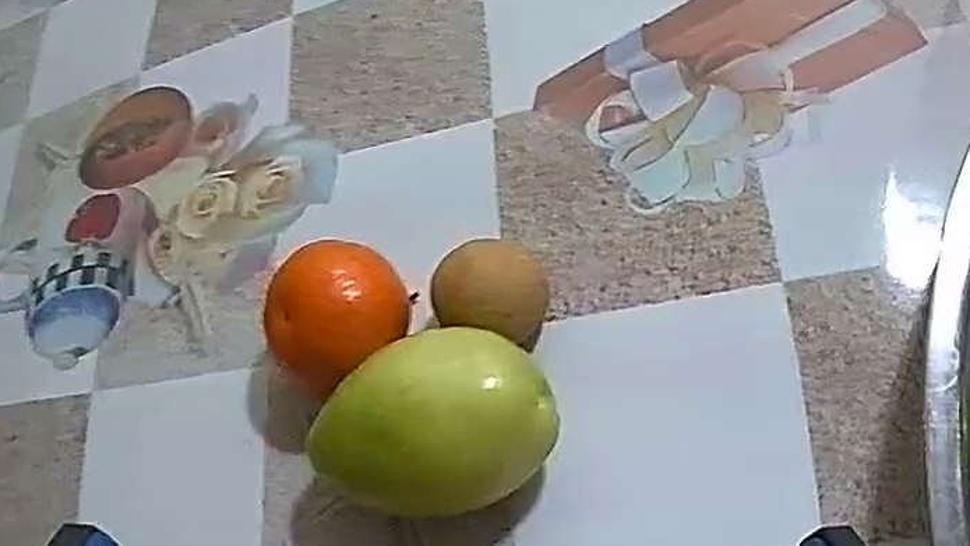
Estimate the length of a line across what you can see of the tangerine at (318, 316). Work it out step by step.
Physical size ≈ 3.4 cm
Edge pixels: (274, 352), (388, 263)
Size in the image = √((388 − 274)² + (352 − 263)²) = 145 px
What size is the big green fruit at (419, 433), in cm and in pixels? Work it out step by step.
Physical size ≈ 5.1 cm
Edge pixels: (328, 479), (541, 373)
Size in the image = √((541 − 328)² + (479 − 373)²) = 238 px
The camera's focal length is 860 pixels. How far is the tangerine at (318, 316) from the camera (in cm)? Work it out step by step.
Distance = focal length × physical size / size in the image = 860 × 3.4 / 145 = 20.2 cm
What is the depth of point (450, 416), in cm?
16.6
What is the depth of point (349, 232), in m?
0.234
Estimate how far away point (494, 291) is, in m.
0.188
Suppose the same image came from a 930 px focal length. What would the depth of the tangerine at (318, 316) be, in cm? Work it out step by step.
Distance = focal length × physical size / size in the image = 930 × 3.4 / 145 = 21.8 cm
